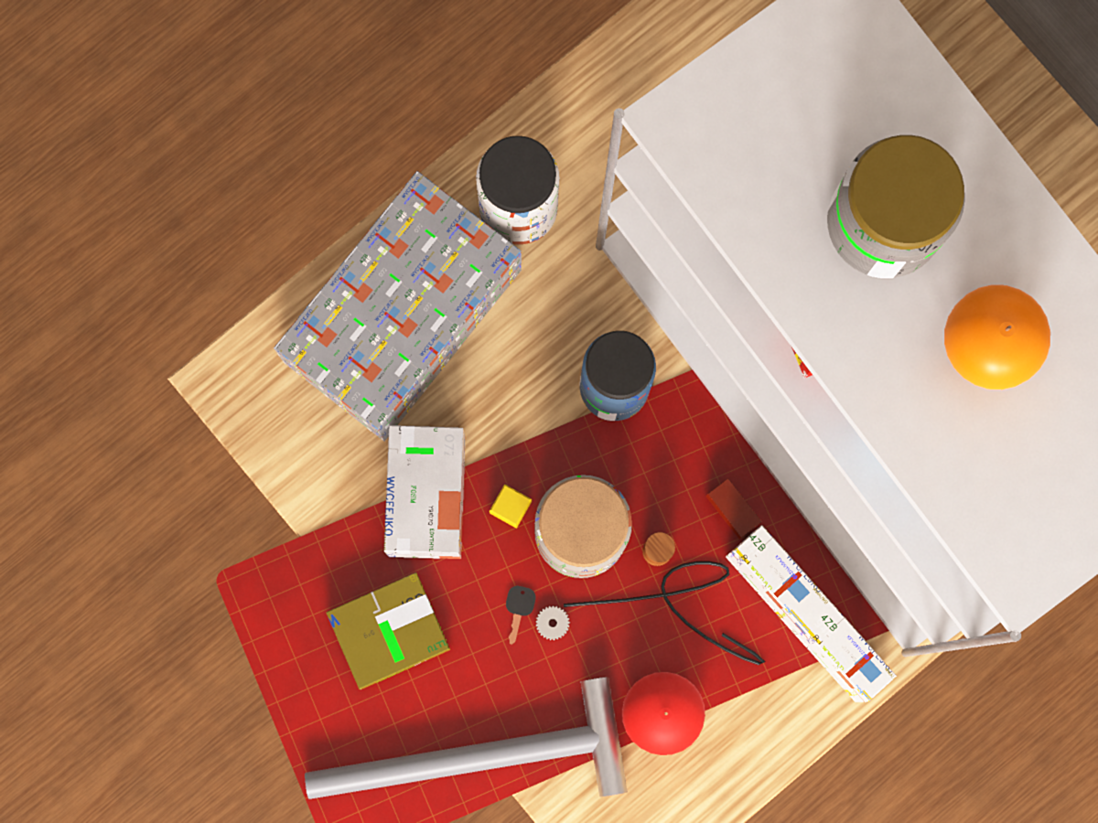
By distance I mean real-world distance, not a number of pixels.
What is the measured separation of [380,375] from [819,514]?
0.444 meters

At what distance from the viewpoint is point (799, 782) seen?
3024 mm

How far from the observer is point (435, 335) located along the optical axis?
218.0 cm

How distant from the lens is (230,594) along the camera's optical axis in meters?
2.242

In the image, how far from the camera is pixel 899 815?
9.907 ft

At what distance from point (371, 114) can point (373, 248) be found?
97.7 cm

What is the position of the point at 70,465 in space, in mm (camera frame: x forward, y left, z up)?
(3069, 630, -72)

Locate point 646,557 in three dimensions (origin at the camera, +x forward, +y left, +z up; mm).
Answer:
(2222, -93, -139)

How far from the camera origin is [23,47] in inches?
123.66

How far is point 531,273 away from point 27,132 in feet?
3.634

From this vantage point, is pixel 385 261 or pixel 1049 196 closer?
pixel 1049 196

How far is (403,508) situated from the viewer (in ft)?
7.134

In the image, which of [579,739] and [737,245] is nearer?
[737,245]

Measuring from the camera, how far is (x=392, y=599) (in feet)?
7.275

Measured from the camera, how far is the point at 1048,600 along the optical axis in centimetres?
173.5

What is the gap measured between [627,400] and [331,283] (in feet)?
0.987

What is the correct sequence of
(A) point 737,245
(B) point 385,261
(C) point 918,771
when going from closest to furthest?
(A) point 737,245, (B) point 385,261, (C) point 918,771
